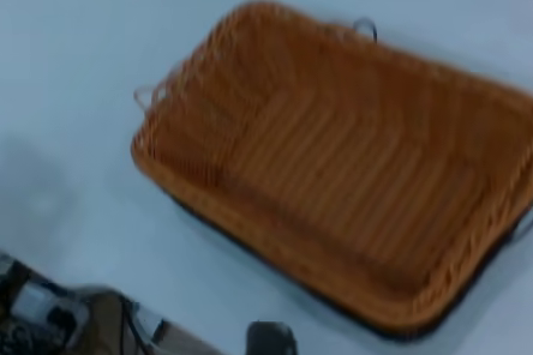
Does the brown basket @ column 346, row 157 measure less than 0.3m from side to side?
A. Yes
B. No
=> A
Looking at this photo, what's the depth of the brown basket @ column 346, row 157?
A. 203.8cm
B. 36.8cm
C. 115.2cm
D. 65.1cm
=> D
